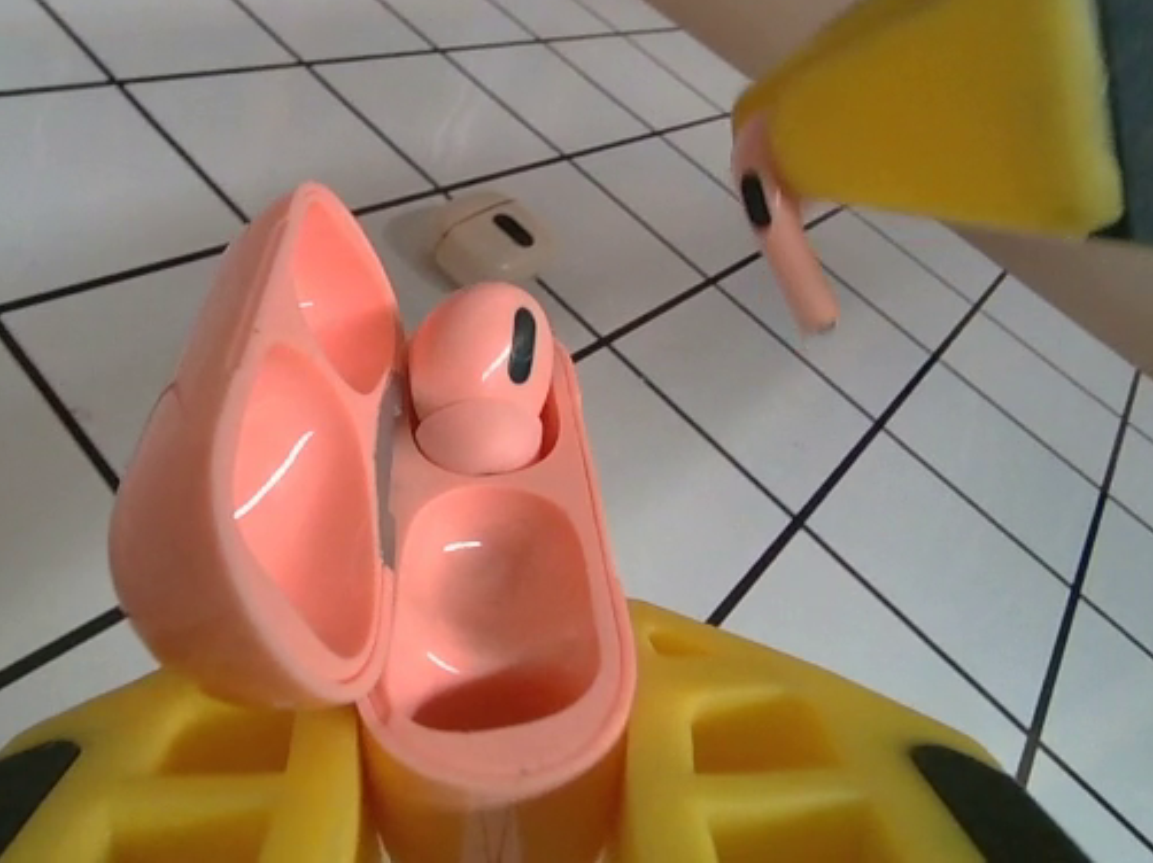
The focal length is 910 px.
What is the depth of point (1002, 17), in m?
0.098
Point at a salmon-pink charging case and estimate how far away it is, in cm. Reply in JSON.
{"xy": [476, 643], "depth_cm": 7.4}
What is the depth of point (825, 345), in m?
0.442
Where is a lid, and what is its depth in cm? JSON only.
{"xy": [251, 577], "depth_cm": 5.6}
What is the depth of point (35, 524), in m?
0.220
